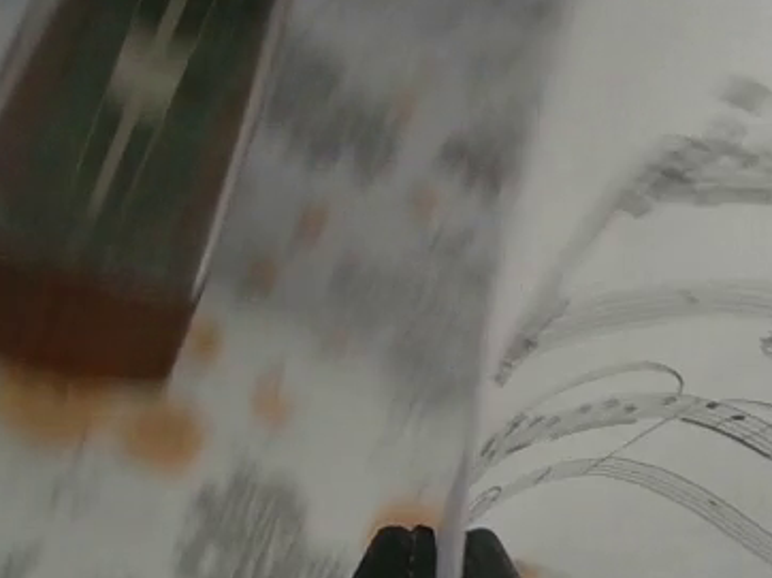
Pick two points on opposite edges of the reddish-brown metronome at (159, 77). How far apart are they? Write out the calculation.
Real size ≈ 6.1 cm
Edges: (23, 25), (254, 114)
Size in the image = √((254 - 23)² + (114 - 25)²) = 248 px
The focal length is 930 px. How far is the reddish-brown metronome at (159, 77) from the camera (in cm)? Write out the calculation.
Distance from the camera = focal length · real size / size in the image = 930 · 6.1 / 248 = 22.9 cm
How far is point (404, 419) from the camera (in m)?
0.379
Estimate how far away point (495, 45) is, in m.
0.526
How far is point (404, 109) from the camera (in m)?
0.465
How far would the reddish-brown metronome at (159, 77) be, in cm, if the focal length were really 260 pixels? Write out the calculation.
Distance from the camera = focal length · real size / size in the image = 260 · 6.1 / 248 = 6.4 cm
